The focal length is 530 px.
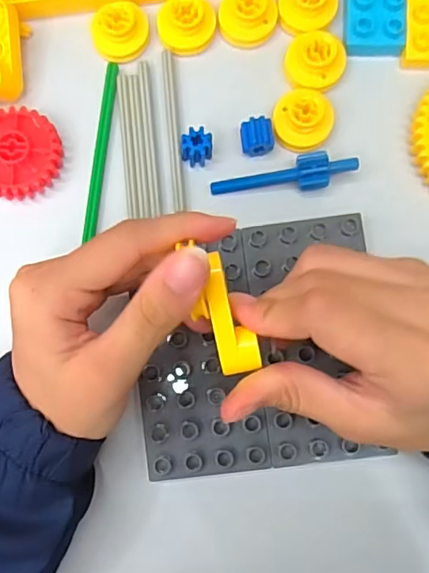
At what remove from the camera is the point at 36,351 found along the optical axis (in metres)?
0.204

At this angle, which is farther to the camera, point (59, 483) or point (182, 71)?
point (182, 71)

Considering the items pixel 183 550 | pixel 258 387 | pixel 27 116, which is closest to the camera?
pixel 258 387

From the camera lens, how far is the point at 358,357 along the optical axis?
0.189 metres

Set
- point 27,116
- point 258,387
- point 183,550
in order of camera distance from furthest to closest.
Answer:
point 27,116, point 183,550, point 258,387

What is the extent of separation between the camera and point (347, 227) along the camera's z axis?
0.294 m

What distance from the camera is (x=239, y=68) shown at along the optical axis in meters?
0.324

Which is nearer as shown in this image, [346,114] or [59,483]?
[59,483]

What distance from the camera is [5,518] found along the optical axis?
210mm

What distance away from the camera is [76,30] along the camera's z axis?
33.0 cm

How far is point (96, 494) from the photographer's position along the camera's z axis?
26.5cm

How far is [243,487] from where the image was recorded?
274 mm

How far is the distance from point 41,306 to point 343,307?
11.1 centimetres

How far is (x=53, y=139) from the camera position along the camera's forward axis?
0.985 feet

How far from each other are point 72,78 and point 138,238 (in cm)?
15.8

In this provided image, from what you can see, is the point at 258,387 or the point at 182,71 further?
the point at 182,71

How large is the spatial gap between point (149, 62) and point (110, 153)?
58 millimetres

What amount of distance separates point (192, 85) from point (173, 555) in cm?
25.8

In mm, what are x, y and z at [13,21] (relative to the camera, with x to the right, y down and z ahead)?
(-110, -142, 304)

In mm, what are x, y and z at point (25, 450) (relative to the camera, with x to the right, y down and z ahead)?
(-79, 68, 210)

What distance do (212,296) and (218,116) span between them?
143mm

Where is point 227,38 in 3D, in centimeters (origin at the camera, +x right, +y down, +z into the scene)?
(0.6, -13.8, 32.6)

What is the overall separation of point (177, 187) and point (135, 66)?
74 millimetres
